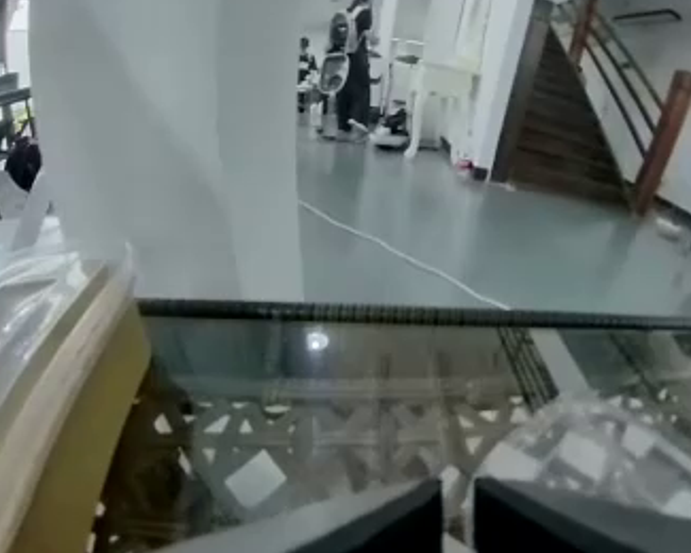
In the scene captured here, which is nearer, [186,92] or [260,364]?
[260,364]

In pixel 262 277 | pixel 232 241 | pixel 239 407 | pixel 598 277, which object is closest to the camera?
pixel 239 407

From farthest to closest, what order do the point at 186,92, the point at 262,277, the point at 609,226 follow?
the point at 609,226 > the point at 262,277 > the point at 186,92

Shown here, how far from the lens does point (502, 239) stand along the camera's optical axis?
1.202 m

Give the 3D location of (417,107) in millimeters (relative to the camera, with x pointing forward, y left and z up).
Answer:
(2236, -472, 1255)

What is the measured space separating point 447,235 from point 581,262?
579mm

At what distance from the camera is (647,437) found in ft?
0.352

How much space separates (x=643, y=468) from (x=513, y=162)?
2.370 metres

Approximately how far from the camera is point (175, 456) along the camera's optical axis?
146mm

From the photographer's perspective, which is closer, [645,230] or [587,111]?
[645,230]

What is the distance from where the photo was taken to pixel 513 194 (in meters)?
1.789

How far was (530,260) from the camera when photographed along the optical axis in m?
1.059

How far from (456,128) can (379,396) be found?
2626mm

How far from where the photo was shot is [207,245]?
331 millimetres

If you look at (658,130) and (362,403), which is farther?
(658,130)

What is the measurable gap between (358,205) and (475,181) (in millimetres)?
962

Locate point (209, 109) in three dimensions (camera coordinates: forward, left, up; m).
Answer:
(0.268, 0.119, 0.141)

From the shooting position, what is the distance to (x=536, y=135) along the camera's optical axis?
7.081 feet

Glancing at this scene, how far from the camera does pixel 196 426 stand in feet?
0.526

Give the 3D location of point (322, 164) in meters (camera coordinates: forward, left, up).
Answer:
(2.019, 0.158, 0.687)

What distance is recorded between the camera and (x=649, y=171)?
176.6 cm

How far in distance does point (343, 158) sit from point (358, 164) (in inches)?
7.51

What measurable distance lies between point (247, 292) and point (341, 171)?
65.62 inches
